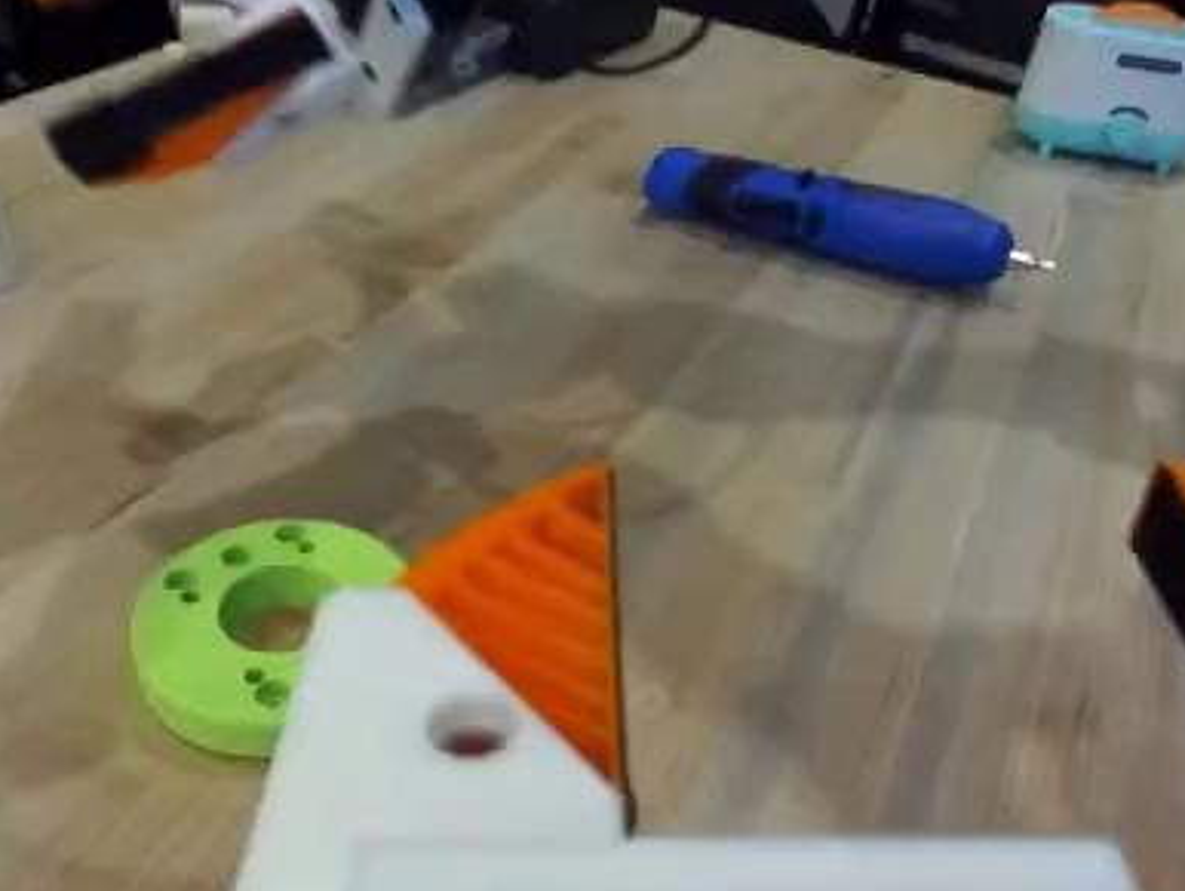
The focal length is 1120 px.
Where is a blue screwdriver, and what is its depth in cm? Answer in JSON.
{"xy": [913, 238], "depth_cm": 59.5}
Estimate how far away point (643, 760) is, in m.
0.345
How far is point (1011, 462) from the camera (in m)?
0.495
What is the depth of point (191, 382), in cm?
47.1
